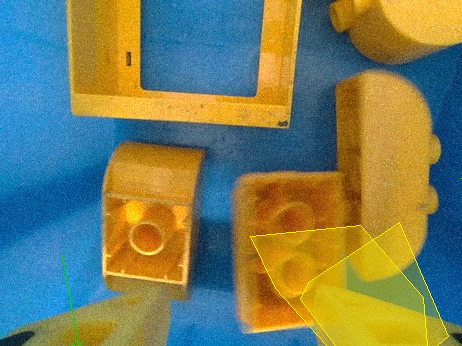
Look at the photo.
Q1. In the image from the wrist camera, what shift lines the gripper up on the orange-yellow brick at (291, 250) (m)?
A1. 0.017 metres to the right and 0.008 metres up.

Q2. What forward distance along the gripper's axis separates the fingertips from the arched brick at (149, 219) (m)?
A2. ~0.022 metres.

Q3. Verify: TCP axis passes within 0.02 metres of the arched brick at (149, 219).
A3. No.

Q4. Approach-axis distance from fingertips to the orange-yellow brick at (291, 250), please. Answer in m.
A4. ~0.016 metres.

